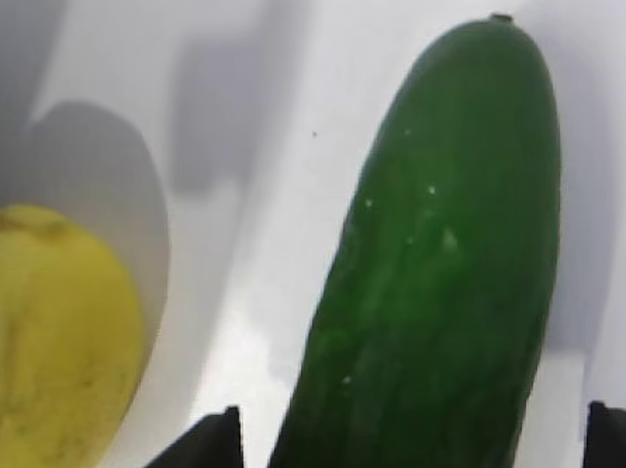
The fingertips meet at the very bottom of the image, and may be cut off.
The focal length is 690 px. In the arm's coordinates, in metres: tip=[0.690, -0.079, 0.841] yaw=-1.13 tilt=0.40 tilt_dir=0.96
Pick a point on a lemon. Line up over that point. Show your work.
Lemon: at (38, 374)
Going straight down, the gripper lands at: (408, 456)
Gap right in the image ≈ -0.063 m
Gap up in the image ≈ 0.015 m
Image right, in the arm's axes = (cos(yaw), sin(yaw)) = (cos(-1.13), sin(-1.13)) = (0.427, -0.904)
Image up, in the arm's axes = (-sin(yaw), cos(yaw)) = (0.904, 0.427)
Move = gap right * image right + gap up * image up = -0.063 * (0.427, -0.904) + 0.015 * (0.904, 0.427) = (-0.013, 0.063) m
Target = tip + move = (0.690, -0.079) + (-0.013, 0.063) = (0.677, -0.016) m
Length of the move = sqrt((-0.013)^2 + 0.063^2) = 0.064 m
Lined up already (within 0.02 m)? 0.064 >= 0.02, so no
